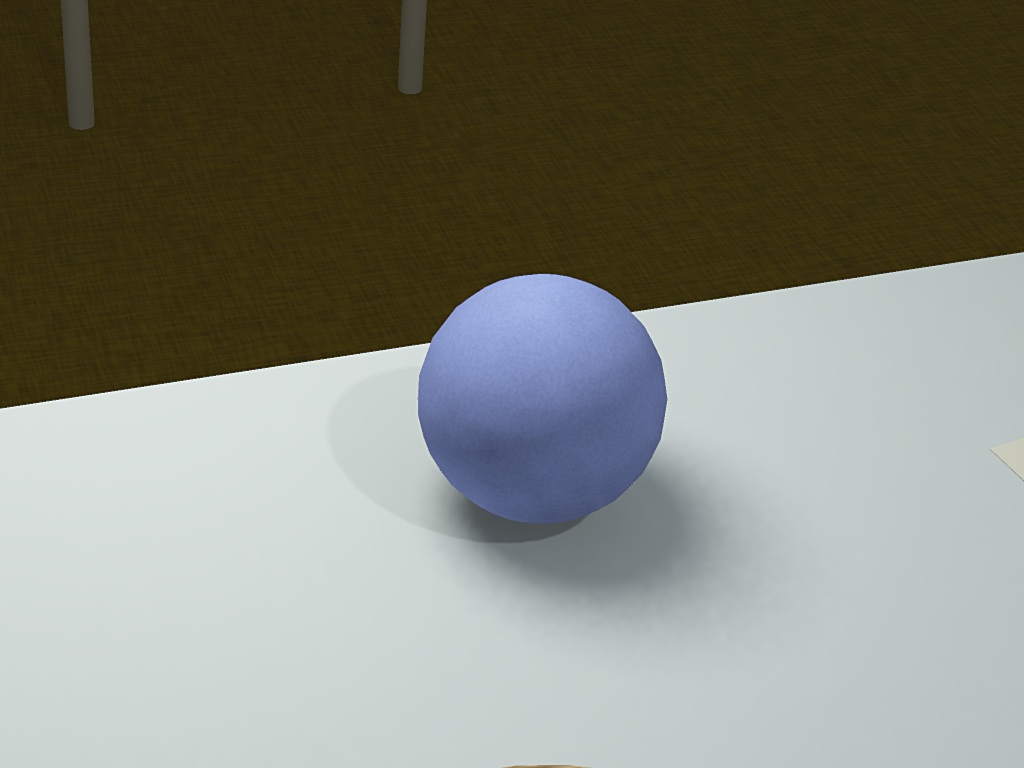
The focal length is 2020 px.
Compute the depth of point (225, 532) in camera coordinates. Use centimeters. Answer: 45.9
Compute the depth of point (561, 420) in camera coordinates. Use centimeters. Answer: 43.3
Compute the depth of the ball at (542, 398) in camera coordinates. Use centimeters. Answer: 43.3
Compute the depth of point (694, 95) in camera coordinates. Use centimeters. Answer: 239.4
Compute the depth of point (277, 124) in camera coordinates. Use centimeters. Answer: 226.9
